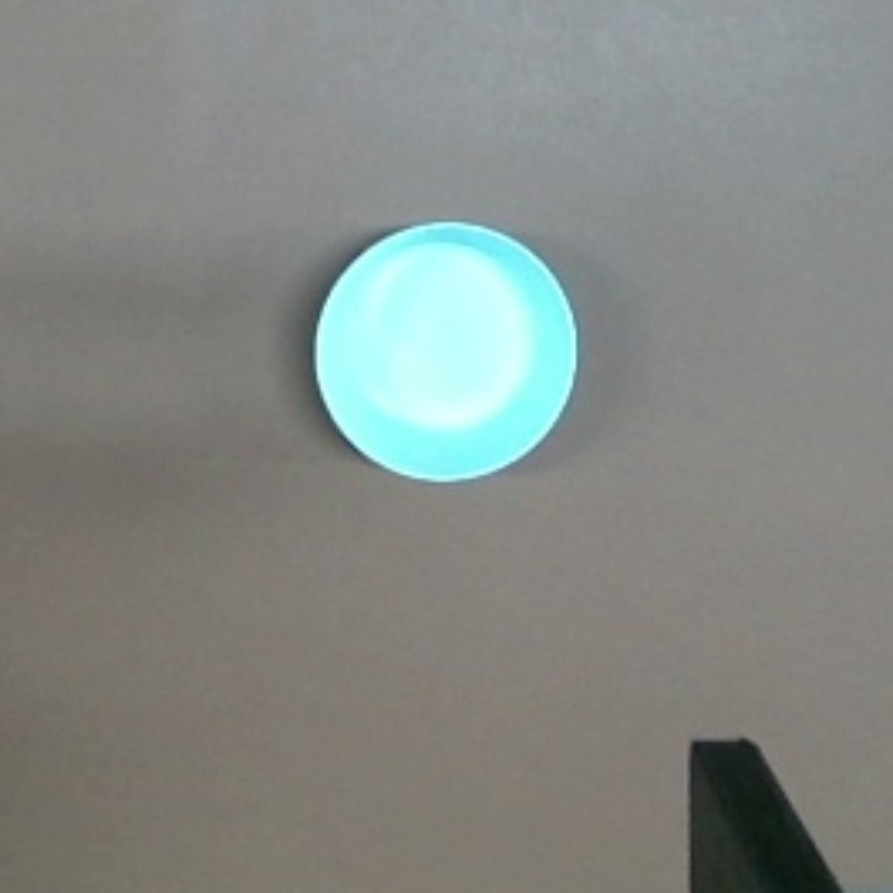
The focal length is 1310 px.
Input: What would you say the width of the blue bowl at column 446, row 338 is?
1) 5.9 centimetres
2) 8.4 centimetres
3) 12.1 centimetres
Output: 3
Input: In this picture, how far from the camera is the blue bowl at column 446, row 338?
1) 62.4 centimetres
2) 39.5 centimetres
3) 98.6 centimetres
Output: 1
